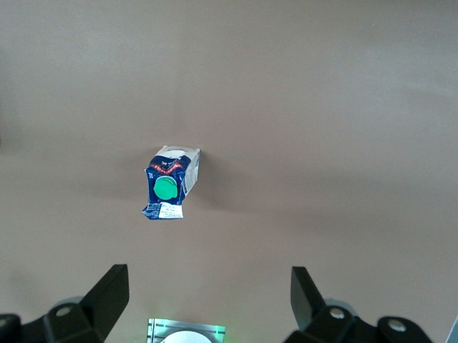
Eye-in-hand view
Query: narrower than 8 cm, the green cap?
Result: yep
Query: Find the distance between the green cap and the camera. (in centimetres) Number only.
Result: 39.5
